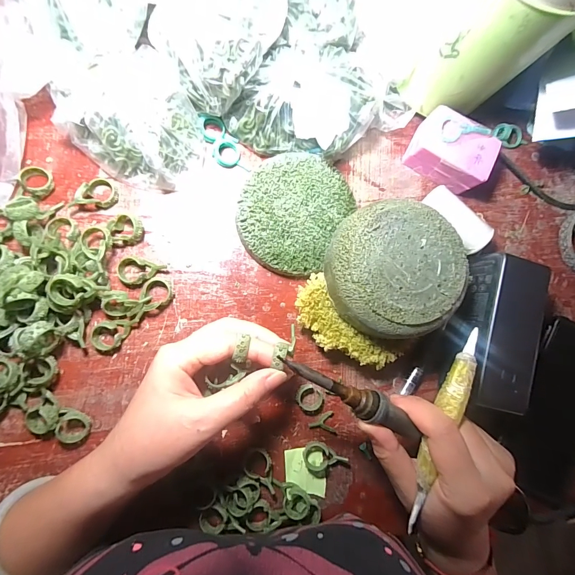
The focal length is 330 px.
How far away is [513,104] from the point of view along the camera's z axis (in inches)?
12.23

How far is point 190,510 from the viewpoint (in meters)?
0.263

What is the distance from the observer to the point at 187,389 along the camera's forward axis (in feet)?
0.720

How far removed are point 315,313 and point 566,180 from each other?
0.314 meters

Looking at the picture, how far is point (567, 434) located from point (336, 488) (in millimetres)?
246

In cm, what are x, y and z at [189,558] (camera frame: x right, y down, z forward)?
(-5.4, 15.0, 18.3)

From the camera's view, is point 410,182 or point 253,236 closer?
point 253,236

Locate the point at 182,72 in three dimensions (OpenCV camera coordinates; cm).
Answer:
(-8.2, -16.7, 25.9)

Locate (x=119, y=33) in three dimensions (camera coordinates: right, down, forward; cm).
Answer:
(-12.8, -19.3, 25.2)

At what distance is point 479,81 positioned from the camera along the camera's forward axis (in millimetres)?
272

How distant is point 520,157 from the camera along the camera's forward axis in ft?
1.127

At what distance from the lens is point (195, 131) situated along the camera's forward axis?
0.277 metres

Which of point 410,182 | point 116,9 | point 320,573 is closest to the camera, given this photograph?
point 320,573

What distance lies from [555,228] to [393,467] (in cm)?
29.9

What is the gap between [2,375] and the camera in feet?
0.812

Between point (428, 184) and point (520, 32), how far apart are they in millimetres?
127

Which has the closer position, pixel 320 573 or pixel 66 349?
pixel 320 573

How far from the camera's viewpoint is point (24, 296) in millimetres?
233

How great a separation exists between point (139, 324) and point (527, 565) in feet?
5.240

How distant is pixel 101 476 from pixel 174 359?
8.0cm

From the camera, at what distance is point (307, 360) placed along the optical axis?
0.982 ft

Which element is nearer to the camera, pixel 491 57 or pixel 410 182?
pixel 491 57

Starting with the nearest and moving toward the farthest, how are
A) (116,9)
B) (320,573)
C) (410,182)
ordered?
(320,573) < (116,9) < (410,182)
